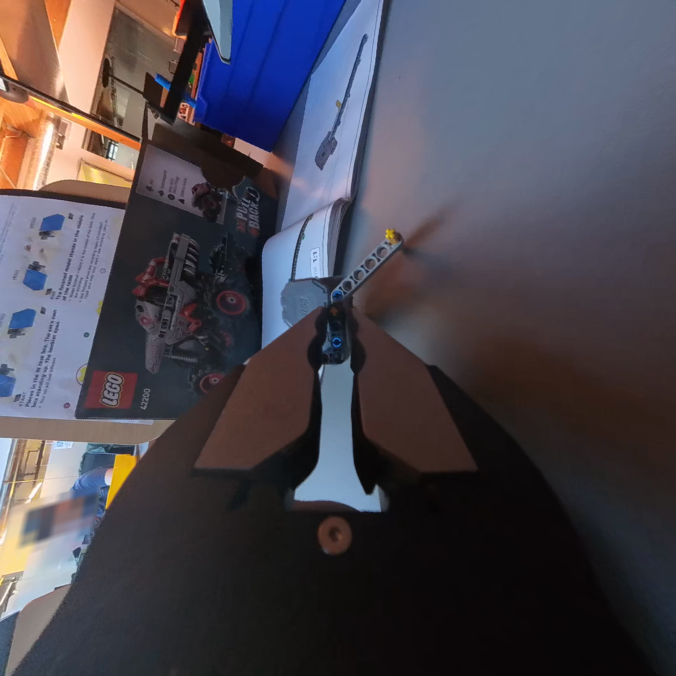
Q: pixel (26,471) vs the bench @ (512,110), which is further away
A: pixel (26,471)
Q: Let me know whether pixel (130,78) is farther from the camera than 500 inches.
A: No.
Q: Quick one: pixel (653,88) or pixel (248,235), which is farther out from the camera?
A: pixel (248,235)
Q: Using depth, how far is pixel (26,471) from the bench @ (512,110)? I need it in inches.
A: 279.9
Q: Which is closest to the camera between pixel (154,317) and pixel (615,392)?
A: pixel (615,392)
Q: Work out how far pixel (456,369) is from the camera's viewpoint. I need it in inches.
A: 4.9
